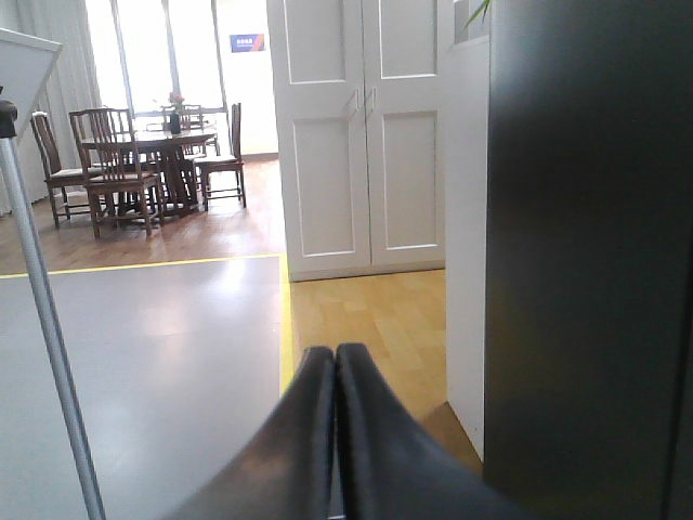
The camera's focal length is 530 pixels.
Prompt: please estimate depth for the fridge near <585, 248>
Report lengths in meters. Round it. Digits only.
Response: 0.80

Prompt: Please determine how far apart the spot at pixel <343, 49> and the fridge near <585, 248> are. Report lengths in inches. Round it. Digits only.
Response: 83

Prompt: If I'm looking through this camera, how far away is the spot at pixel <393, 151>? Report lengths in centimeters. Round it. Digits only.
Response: 283

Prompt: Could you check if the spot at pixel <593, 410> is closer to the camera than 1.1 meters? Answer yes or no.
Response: yes

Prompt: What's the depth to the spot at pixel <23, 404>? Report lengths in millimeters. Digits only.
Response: 1966

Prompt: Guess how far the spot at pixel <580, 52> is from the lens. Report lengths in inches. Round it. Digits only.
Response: 30

